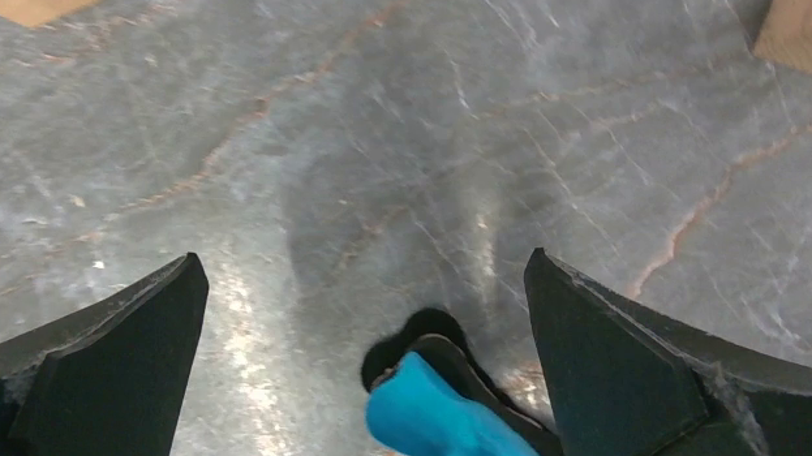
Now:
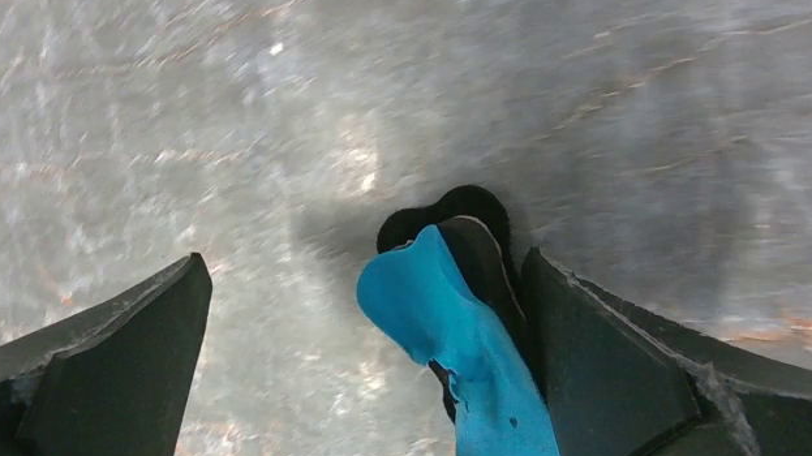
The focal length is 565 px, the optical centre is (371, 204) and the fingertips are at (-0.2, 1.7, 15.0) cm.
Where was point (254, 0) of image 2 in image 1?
[70, 231]
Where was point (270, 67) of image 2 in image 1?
[96, 281]
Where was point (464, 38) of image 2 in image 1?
[245, 225]
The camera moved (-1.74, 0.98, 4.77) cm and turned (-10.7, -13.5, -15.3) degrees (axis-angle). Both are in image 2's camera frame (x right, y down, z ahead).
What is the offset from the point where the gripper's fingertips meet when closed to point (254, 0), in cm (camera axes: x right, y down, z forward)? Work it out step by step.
Same point in image 1: (70, 231)
Lens distortion: small
Corrected for the turn = (70, 231) rotated by (10.7, 13.5, 15.3) degrees = (236, 70)
Parallax in y = 70 − 0 = 70 px
Pixels from centre = 70 − 204 = -134 px
Depth = (focal length × move down − pixels from centre × move ahead) / parallax = (565 × 0.98 − (-134) × 4.77) / 70 = (553.7 − (-639.18)) / 70 = 1192.88 / 70 = 17.0 cm
Right of the camera = (x − centre x) × depth / focal length = (254 − 371) × 17.0 / 565 = -3.5 cm
Down from the camera = (y − centre y) × depth / focal length = (0 − 204) × 17.0 / 565 = -6.1 cm
Offset = (right, down, depth) − fingertips = (-3.5, -6.1, 17.0) − (-0.2, 1.7, 15.0) = (-3.3, -7.8, 2.0) cm
Between the fingers? no
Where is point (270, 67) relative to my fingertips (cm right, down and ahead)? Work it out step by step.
Same point in image 1: (96, 281)
Lens distortion: small
Corrected for the turn = (96, 281) rotated by (10.7, 13.5, 15.3) degrees = (249, 121)
Parallax in y = 121 − 67 = 54 px
Pixels from centre = 121 − 204 = -83 px
Depth = (focal length × move down − pixels from centre × move ahead) / parallax = (565 × 0.98 − (-83) × 4.77) / 54 = (553.7 − (-395.91)) / 54 = 949.61 / 54 = 17.6 cm
Right of the camera = (x − centre x) × depth / focal length = (270 − 371) × 17.6 / 565 = -3.1 cm
Down from the camera = (y − centre y) × depth / focal length = (67 − 204) × 17.6 / 565 = -4.3 cm
Offset = (right, down, depth) − fingertips = (-3.1, -4.3, 17.6) − (-0.2, 1.7, 15.0) = (-2.9, -6.0, 2.6) cm
Between the fingers? no
